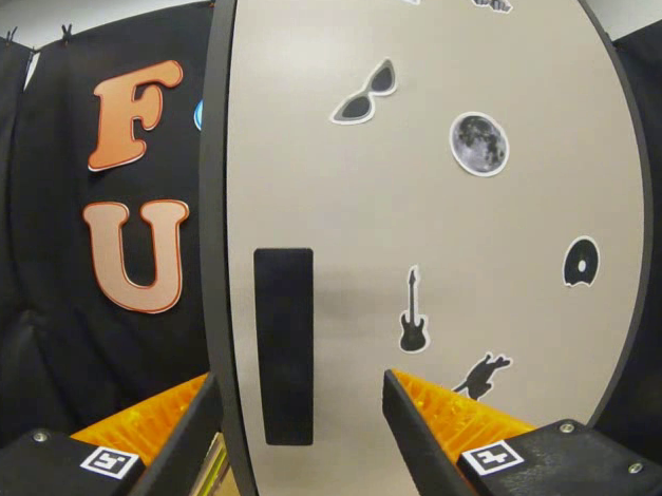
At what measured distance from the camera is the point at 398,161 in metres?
0.199

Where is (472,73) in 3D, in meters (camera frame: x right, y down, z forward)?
(0.101, -0.135, 0.196)

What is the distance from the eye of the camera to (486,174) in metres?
0.203

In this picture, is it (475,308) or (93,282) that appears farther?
(93,282)

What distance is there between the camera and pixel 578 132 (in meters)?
0.204

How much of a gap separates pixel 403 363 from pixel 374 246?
0.298ft

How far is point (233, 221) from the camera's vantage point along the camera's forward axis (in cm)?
19.9

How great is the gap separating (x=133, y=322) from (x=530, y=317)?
34.15 inches

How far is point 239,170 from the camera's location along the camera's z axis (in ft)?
0.645

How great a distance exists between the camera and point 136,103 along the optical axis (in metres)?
0.728

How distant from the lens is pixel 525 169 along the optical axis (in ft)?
0.669

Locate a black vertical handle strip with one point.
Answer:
(283,344)

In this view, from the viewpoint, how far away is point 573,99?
20.2 cm

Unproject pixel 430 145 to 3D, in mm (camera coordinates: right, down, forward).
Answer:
(62, -72, 199)

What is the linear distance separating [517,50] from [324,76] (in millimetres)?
158

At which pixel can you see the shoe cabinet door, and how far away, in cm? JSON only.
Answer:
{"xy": [427, 211], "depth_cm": 20.3}

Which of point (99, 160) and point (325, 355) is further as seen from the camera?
point (99, 160)

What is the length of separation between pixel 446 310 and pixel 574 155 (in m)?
0.166
